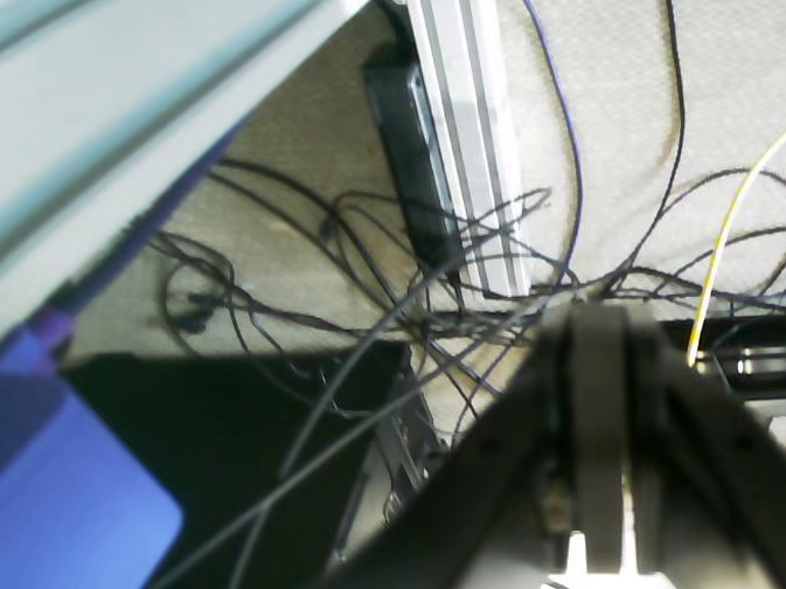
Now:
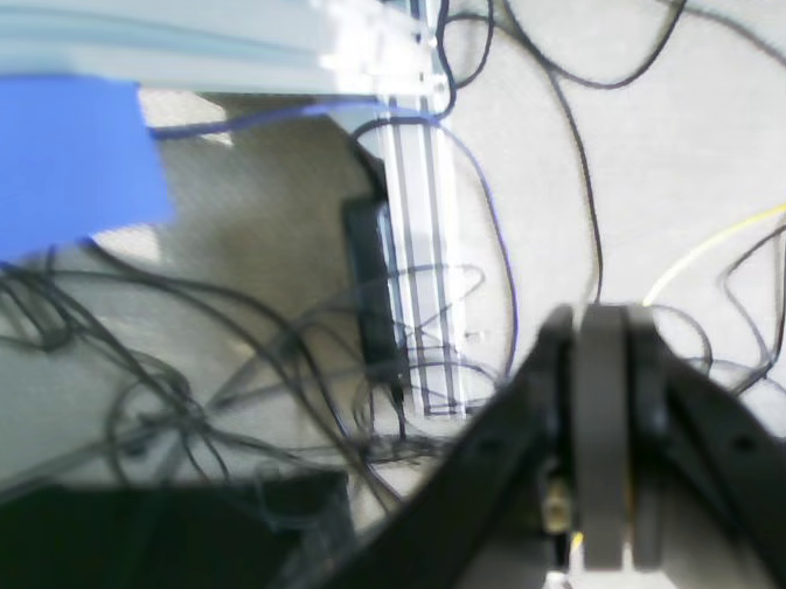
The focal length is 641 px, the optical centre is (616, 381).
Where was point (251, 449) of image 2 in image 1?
[307, 324]
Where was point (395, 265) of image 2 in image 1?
[436, 140]
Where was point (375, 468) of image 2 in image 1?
[437, 342]
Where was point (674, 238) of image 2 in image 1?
[777, 84]
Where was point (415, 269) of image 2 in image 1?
[460, 144]
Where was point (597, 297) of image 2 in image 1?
[677, 160]
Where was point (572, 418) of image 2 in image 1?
on the gripper
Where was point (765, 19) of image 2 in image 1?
out of view
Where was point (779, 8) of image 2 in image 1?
out of view
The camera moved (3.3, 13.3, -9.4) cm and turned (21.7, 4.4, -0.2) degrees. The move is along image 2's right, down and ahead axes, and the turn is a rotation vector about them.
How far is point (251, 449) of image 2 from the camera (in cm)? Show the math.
In image 1: (307, 324)
Lens distortion: small
With the camera's turn undone = (307, 324) rotated by (-21.7, -4.4, 0.2) degrees = (229, 574)
Parallax in y = 574 − 449 = 125 px
Pixels from centre = 574 − 381 = 193 px
Depth = (focal length × move down − pixels from centre × move ahead) ÷ parallax = (641 × 13.3 − 193 × (-9.4)) ÷ 125 = (8525.3 − (-1814.2)) ÷ 125 = 10339.5 ÷ 125 = 82.7 cm
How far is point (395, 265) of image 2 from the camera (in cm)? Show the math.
In image 1: (436, 140)
Lens distortion: small
With the camera's turn undone = (436, 140) rotated by (-21.7, -4.4, 0.2) degrees = (395, 390)
Parallax in y = 390 − 265 = 125 px
Pixels from centre = 390 − 381 = 9 px
Depth = (focal length × move down − pixels from centre × move ahead) ÷ parallax = (641 × 13.3 − 9 × (-9.4)) ÷ 125 = (8525.3 − (-84.6)) ÷ 125 = 8609.9 ÷ 125 = 68.9 cm
